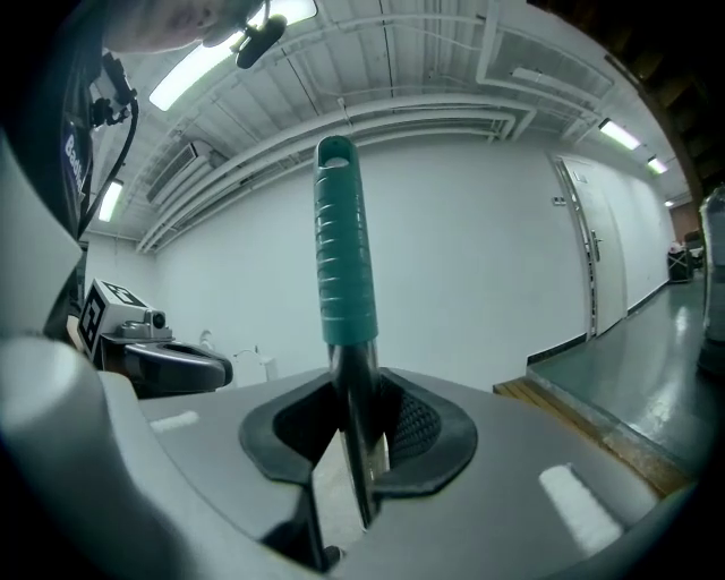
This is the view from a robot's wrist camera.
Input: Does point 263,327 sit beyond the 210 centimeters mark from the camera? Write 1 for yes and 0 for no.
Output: 0
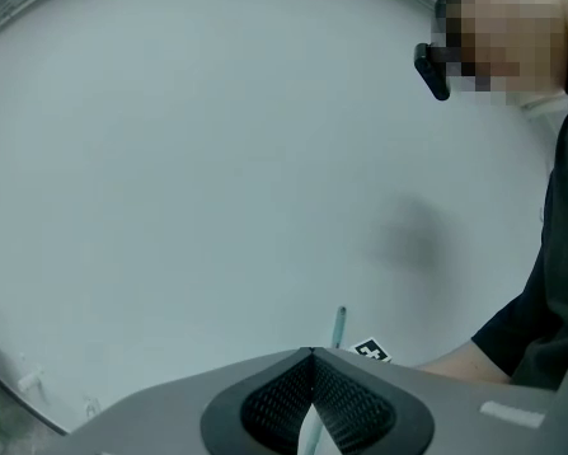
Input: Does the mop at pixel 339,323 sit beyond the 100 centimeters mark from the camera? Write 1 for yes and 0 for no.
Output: 0
